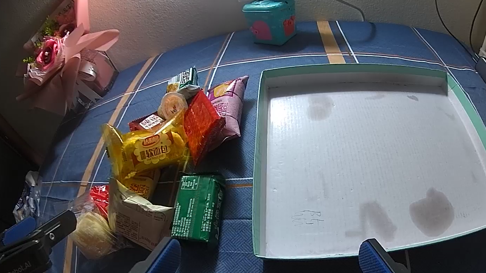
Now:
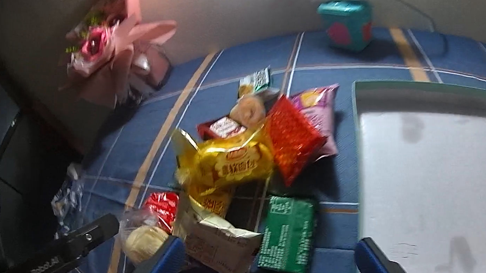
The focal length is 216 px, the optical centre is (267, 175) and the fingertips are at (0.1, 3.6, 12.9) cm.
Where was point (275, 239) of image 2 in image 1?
[184, 211]
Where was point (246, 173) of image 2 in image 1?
[161, 157]
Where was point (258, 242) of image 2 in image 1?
[172, 216]
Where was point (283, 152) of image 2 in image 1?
[193, 137]
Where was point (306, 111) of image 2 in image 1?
[215, 100]
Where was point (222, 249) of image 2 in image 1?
[144, 224]
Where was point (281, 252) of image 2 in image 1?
[189, 222]
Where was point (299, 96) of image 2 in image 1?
[213, 88]
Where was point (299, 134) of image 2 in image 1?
[205, 120]
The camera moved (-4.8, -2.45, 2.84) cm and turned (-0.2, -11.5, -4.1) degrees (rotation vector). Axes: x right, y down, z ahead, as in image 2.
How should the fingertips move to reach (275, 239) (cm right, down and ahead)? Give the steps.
Same point in image 1: (184, 211)
Lens distortion: too large to triangulate
Depth by eye ≈ 17.6 cm
Right of the camera ≈ 0.7 cm
Down from the camera ≈ 5.4 cm
Offset = (right, down, depth) − fingertips = (0.7, 5.4, 17.6) − (0.1, 3.6, 12.9) = (0.6, 1.8, 4.7) cm
Would the fingertips close on that exact spot? no
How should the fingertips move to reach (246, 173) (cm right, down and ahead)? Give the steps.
Same point in image 1: (161, 157)
Lens distortion: too large to triangulate
Depth by eye ≈ 20.0 cm
Right of the camera = (x − centre x) × depth ÷ focal length = (246 − 267) × 20.0 ÷ 216 = -1.9 cm
Down from the camera = (y − centre y) × depth ÷ focal length = (173 − 175) × 20.0 ÷ 216 = -0.2 cm
Offset = (right, down, depth) − fingertips = (-1.9, -0.2, 20.0) − (0.1, 3.6, 12.9) = (-2.0, -3.8, 7.1) cm
Would the fingertips close on that exact spot? no
